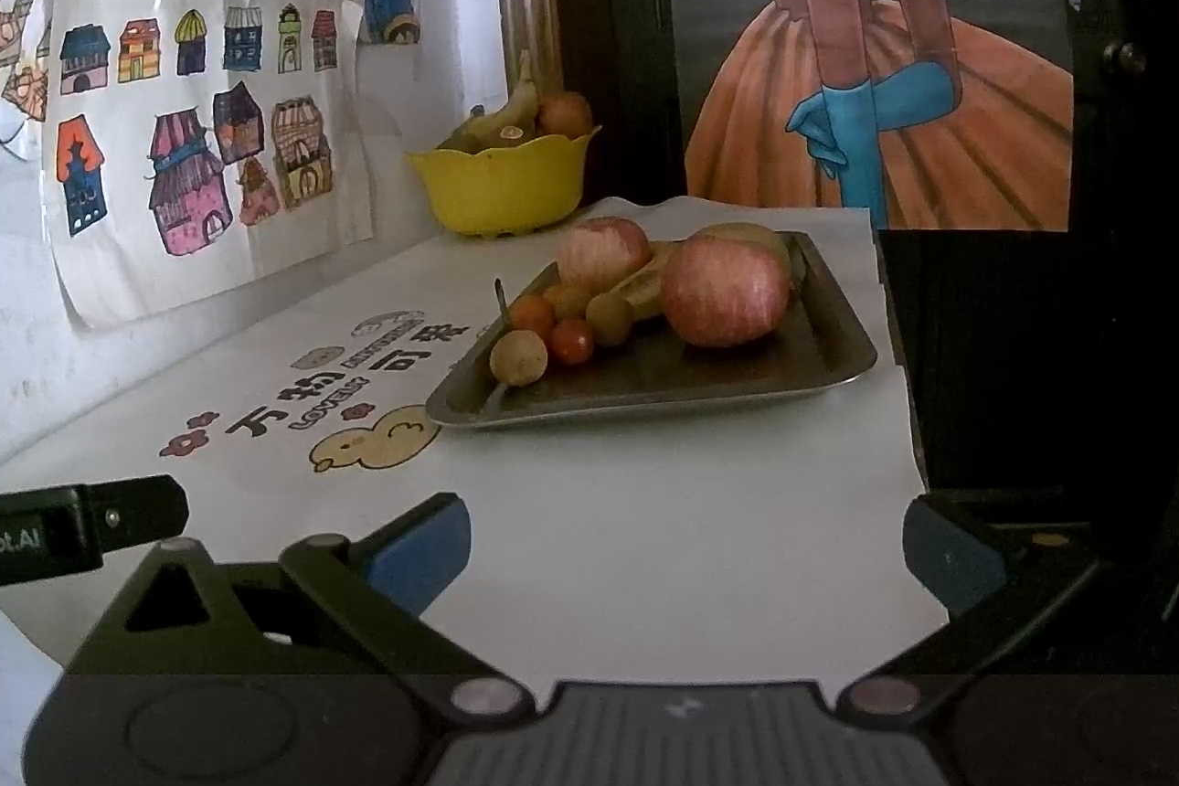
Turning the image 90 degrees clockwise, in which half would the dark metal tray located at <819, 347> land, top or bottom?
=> bottom
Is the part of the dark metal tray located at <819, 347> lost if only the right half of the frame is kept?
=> no
